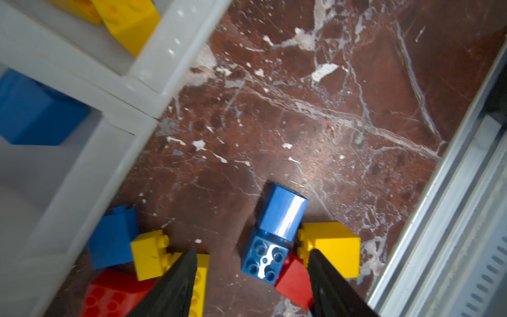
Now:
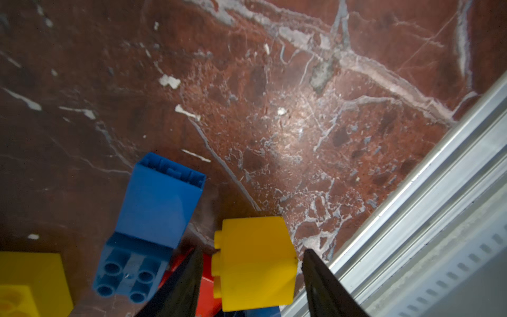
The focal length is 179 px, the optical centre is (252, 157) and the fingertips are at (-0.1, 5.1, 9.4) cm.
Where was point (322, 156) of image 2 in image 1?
[367, 181]
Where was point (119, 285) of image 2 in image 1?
[258, 268]
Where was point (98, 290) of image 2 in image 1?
[249, 269]
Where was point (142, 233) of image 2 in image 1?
[274, 229]
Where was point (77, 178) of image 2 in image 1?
[232, 200]
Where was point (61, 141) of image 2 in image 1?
[231, 178]
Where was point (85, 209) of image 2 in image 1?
[232, 220]
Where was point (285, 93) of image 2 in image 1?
[343, 147]
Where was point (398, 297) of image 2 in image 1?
[449, 300]
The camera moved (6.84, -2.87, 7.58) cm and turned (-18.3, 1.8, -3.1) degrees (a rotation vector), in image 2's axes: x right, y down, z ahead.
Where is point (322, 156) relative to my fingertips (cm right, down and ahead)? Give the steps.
Match in image 1: (367, 181)
Lens distortion: small
Corrected for the turn = (367, 181) rotated by (18.3, -1.8, 3.1) degrees = (360, 129)
Parallax in x = 360 - 322 = 38 px
Pixels from centre = 360 - 252 = 108 px
Depth = (focal length × move right - pixels from centre × move ahead) / parallax = (179 × 6.84 - 108 × 7.58) / 38 = (1224.36 - 818.64) / 38 = 405.72 / 38 = 10.7 cm
Right of the camera = (x - centre x) × depth / focal length = (322 - 252) × 10.7 / 179 = 4.2 cm
Down from the camera = (y - centre y) × depth / focal length = (156 - 157) × 10.7 / 179 = -0.1 cm
From the fingertips = (right, down, depth) - fingertips = (4.2, -0.1, 10.7) - (-0.1, 5.1, 9.4) = (4.3, -5.2, 1.3) cm
If I closed now, would that point be between the fingertips? no
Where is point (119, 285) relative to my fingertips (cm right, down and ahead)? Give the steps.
Match in image 1: (258, 268)
Lens distortion: small
Corrected for the turn = (258, 268) rotated by (18.3, -1.8, 3.1) degrees = (248, 200)
Parallax in x = 248 - 119 = 129 px
Pixels from centre = 248 - 252 = -4 px
Depth = (focal length × move right - pixels from centre × move ahead) / parallax = (179 × 6.84 - (-4) × 7.58) / 129 = (1224.36 - (-30.32)) / 129 = 1254.68 / 129 = 9.7 cm
Right of the camera ≈ -7.3 cm
Down from the camera ≈ 6.5 cm
From the fingertips = (right, down, depth) - fingertips = (-7.3, 6.5, 9.7) - (-0.1, 5.1, 9.4) = (-7.2, 1.4, 0.3) cm
If I closed now, would that point be between the fingertips? no
